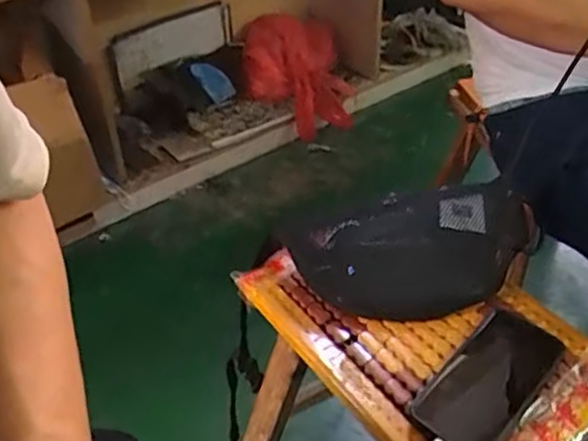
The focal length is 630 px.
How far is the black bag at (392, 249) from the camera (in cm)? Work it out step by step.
Edge pixels: (296, 268), (529, 234)
True size ≈ 27.3 cm
Size in the image = √((529 - 296)² + (268 - 234)²) = 235 px
Depth = focal length × true size / size in the image = 630 × 27.3 / 235 = 73.2 cm
